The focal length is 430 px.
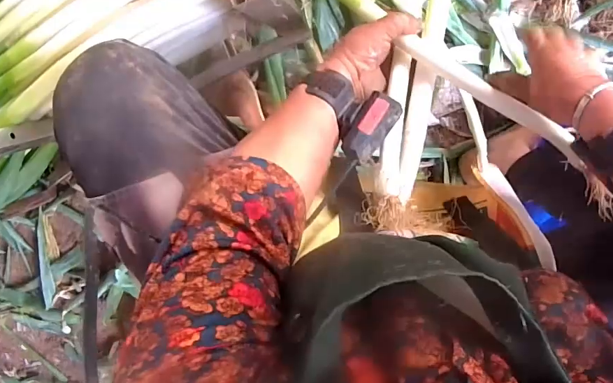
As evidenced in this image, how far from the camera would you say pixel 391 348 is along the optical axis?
192mm

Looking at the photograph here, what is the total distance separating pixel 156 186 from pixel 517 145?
53.2 cm

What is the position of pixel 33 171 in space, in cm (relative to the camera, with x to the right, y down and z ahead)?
(-41.8, -3.5, 55.8)

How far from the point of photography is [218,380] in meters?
0.188

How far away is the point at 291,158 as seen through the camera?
0.351m

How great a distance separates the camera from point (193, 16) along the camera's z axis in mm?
409

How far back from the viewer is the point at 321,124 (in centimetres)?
38.3

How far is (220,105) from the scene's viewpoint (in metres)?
0.663

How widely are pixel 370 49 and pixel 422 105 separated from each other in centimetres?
8.5

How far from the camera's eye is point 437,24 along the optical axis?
453 mm

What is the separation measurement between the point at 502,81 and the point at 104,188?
38.6cm

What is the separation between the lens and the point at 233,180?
0.320 m

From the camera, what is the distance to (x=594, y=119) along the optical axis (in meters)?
0.299

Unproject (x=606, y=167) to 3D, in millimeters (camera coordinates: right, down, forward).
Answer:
(255, -24, 304)

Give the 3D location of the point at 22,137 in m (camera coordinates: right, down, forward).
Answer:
(-0.350, -0.069, 0.440)
